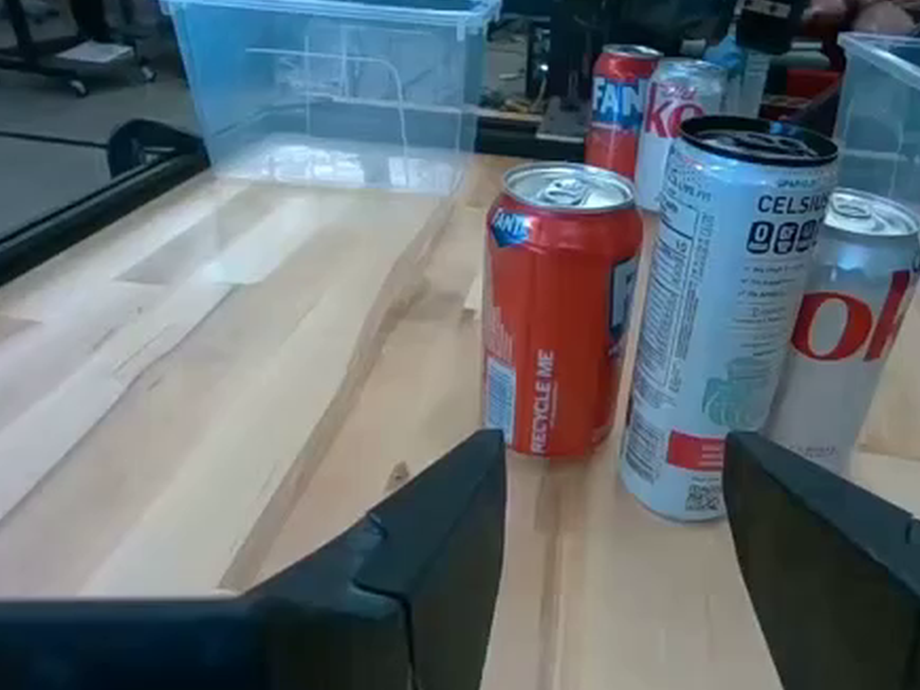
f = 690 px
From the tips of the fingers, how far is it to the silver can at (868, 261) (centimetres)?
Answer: Roughly 19.2 cm
